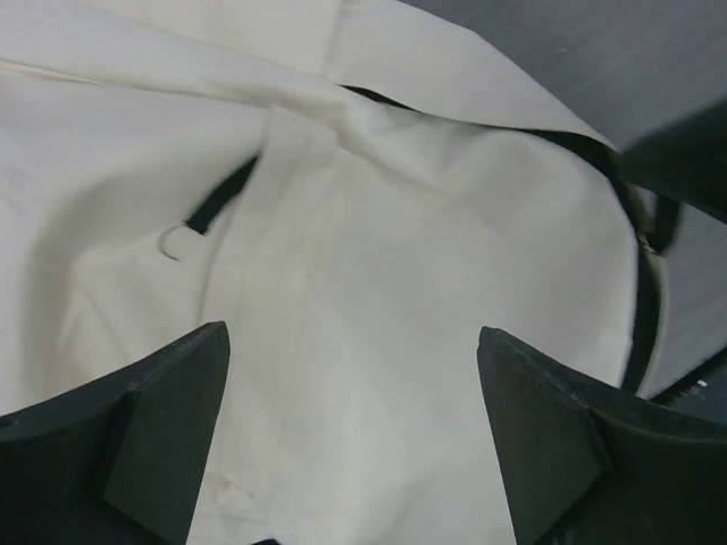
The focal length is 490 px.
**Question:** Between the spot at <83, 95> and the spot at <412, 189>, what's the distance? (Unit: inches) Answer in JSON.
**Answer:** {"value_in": 6.8}

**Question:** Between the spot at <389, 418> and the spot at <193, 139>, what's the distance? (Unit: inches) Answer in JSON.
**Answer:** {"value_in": 7.5}

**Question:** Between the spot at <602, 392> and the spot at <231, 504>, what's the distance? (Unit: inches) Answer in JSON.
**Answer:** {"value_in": 10.1}

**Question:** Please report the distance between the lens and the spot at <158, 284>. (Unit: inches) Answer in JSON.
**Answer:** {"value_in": 10.6}

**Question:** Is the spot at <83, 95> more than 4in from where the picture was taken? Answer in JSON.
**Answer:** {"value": true}

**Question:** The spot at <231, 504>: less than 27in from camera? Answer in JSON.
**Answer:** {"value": true}

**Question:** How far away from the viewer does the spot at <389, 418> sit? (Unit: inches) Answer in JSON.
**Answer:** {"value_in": 11.6}

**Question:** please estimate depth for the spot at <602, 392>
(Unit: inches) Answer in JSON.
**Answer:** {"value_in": 3.7}

